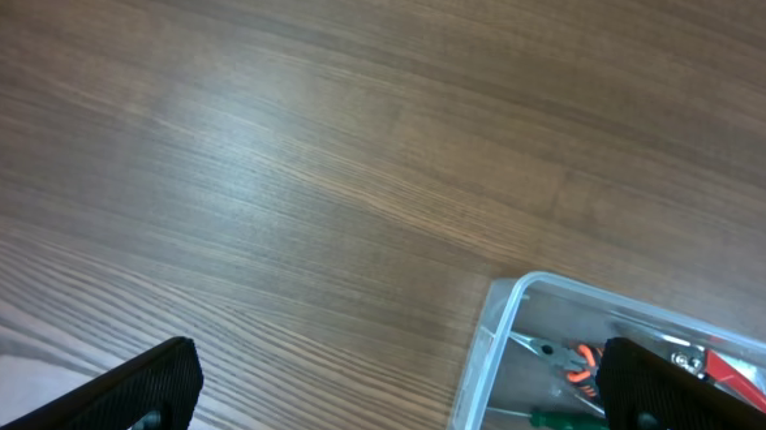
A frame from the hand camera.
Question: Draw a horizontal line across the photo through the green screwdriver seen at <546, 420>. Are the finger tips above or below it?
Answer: Above.

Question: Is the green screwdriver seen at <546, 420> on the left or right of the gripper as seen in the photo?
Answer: Right.

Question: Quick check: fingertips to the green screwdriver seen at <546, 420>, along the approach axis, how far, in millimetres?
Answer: About 174 millimetres.

